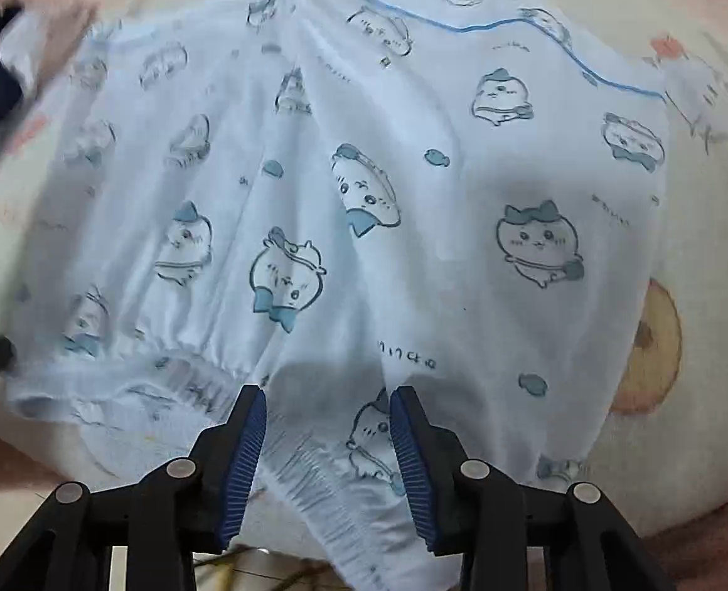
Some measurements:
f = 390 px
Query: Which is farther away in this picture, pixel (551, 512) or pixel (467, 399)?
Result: pixel (467, 399)
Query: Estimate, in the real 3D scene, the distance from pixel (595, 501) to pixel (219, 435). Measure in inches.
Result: 3.8
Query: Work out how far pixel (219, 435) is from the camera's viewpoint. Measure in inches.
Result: 3.7
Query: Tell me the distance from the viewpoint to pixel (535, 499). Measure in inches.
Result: 2.9
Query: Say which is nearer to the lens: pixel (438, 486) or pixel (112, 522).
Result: pixel (112, 522)
